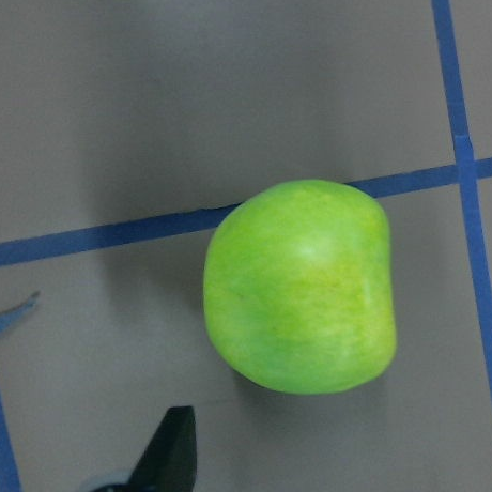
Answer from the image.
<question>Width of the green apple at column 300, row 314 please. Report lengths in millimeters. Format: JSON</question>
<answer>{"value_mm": 66}</answer>
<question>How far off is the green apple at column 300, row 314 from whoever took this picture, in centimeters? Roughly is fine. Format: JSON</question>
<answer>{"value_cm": 16}</answer>
